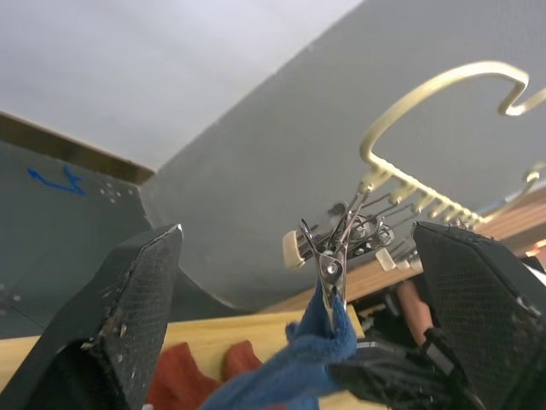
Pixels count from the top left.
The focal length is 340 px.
Q1. Report the depth value at the spot at x=206, y=389.
A1. approx. 30.0 centimetres

Q2. How much distance lies between the spot at x=480, y=290 and the spot at x=386, y=281, point to point?
A2. approx. 54.4 centimetres

Q3. Say whether the spot at x=153, y=168 sits closer to the lens than the spot at x=524, y=30 does. Write 1 for yes and 0 for no.
A3. 0

Q4. distance camera the spot at x=521, y=362
A4. approx. 6.2 centimetres

Q5. how far is the spot at x=506, y=236 from the spot at x=521, y=362 in real life
A5. approx. 52.5 centimetres

Q6. Note to self: check how much farther the spot at x=506, y=236 is from the camera than the spot at x=480, y=290.
A6. approx. 41.5 centimetres

